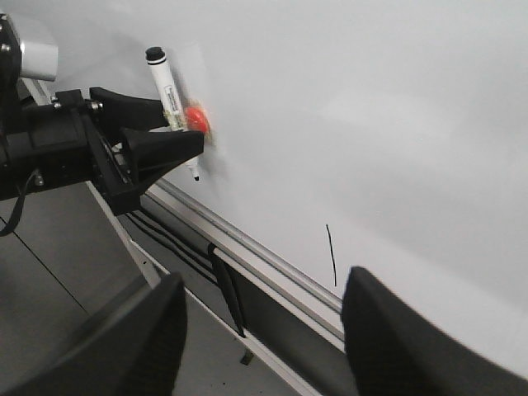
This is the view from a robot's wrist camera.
Do you know how far the fingertips are from the marker?
approx 9.8 inches
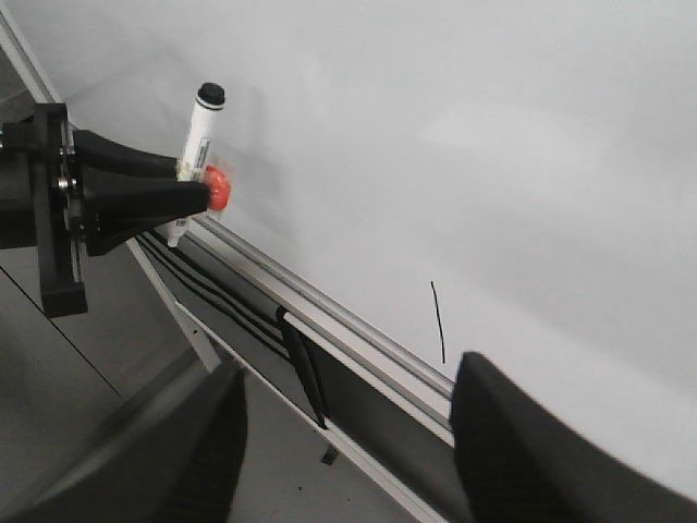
Do you know how far the fingertips are from the white marker pen?
approx 8.4 inches
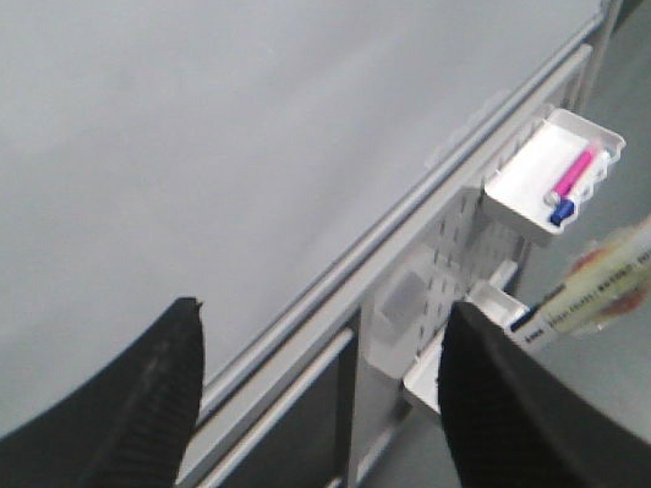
Do you know how far the fingertips are from the whiteboard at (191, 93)?
approx 5.0 inches
